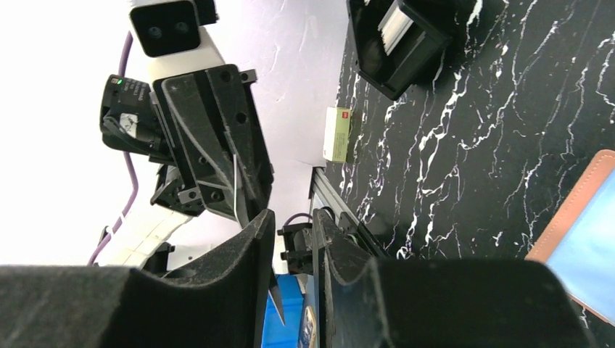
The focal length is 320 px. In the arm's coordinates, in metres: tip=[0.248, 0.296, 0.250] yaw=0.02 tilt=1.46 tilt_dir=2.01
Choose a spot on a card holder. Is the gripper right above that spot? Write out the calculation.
Card holder: pixel (573, 248)
Going straight down, the gripper lands at: (592, 223)
Error right in the image ≈ -0.016 m
Error up in the image ≈ -0.016 m
Image right, in the arm's axes = (cos(yaw), sin(yaw)) = (cos(0.02), sin(0.02)) = (1.000, 0.020)
Image up, in the arm's axes = (-sin(yaw), cos(yaw)) = (-0.020, 1.000)
Move = error right × image right + error up × image up = -0.016 × (1.000, 0.020) + (-0.016) × (-0.020, 1.000) = (-0.016, -0.016) m
Goal = tip + move = (0.248, 0.296) + (-0.016, -0.016) = (0.232, 0.280) m
Distance to move = √((-0.016)² + (-0.016)²) = 0.023 m
Lined up (within 0.02 m)? 0.023 ≥ 0.02, so no
